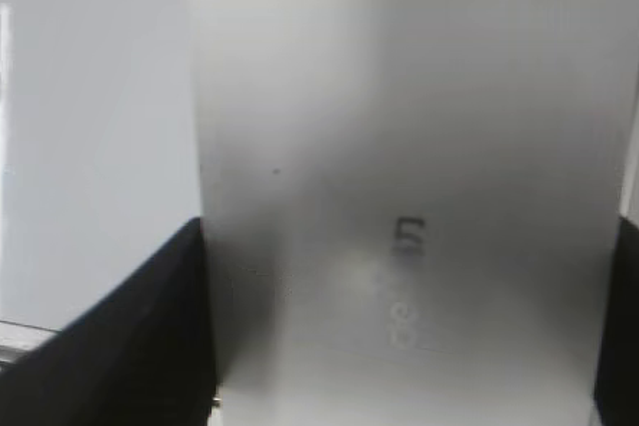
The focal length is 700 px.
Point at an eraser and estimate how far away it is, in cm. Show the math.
Location: (408, 82)
Edge pixels: (199, 141), (626, 141)
Apparent size = 626 - 199 = 427 px
Real size ≈ 6.1 cm
Distance = focal length × real size / apparent size = 700 × 6.1 / 427 = 10.0 cm
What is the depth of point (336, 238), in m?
0.103
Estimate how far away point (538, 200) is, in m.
0.101
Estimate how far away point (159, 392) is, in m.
0.085
